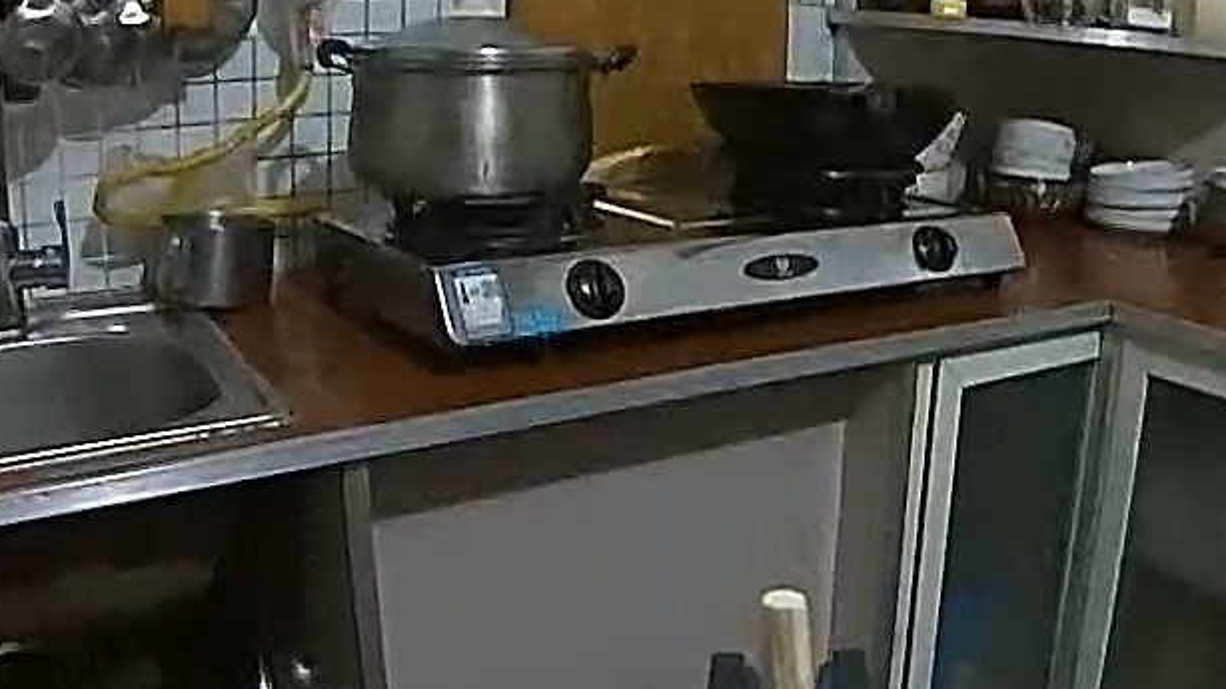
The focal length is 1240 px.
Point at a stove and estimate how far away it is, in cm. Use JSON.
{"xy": [679, 248], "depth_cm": 112.9}
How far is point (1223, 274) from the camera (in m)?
1.62
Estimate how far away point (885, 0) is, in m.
1.77
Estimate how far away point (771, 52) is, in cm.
171.2
